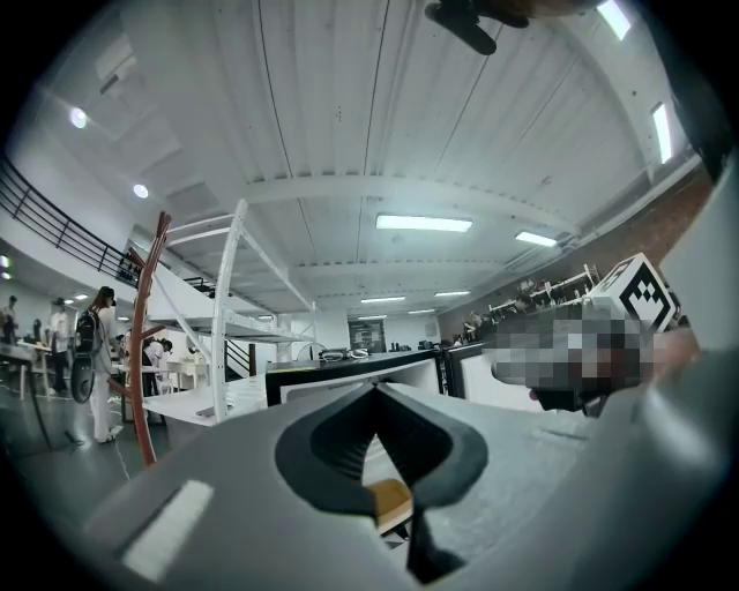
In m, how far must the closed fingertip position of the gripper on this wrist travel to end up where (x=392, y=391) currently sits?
0.01

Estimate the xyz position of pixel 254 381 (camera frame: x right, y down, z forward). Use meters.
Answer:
(-0.982, 0.728, 1.242)

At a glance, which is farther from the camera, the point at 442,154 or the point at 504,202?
the point at 504,202

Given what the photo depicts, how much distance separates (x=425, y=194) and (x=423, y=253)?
1.65 metres

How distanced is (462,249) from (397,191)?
7.197ft

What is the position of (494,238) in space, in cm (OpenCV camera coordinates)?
(233.8, -109.2, 274.7)

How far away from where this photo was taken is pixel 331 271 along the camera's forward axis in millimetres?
3416

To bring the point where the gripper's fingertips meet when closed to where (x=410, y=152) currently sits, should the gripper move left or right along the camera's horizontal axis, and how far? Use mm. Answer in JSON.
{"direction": "right", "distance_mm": 374}

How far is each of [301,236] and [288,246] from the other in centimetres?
38.6

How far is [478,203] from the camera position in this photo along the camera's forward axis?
5.794ft

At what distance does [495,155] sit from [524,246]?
277.2 centimetres

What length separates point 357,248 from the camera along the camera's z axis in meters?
2.91

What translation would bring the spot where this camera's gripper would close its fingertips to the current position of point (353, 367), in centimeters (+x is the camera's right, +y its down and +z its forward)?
(-3.8, 8.2, 20.6)

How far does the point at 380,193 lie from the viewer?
1596mm

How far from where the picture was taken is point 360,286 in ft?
14.47

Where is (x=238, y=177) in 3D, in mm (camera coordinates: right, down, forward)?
(-1266, -1158, 1243)

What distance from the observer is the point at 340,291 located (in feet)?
15.04

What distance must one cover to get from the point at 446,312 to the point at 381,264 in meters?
2.89

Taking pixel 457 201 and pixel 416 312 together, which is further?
pixel 416 312

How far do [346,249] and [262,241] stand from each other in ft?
4.50

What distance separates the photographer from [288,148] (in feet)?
3.80

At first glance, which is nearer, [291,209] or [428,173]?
[428,173]

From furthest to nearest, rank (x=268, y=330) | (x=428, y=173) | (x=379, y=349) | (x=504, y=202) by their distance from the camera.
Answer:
(x=379, y=349) > (x=504, y=202) > (x=428, y=173) > (x=268, y=330)

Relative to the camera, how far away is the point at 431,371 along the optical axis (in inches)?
16.93

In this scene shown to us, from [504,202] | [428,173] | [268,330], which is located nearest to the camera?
[268,330]

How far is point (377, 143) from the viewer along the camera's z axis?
1.23m

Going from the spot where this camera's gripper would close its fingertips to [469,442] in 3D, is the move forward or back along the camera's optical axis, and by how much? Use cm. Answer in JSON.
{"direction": "back", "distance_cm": 6.9}
